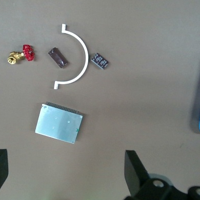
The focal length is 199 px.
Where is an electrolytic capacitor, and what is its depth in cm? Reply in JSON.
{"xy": [58, 57], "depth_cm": 59.8}
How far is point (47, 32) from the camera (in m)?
0.610
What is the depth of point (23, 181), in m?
0.697
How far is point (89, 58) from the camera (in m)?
0.618
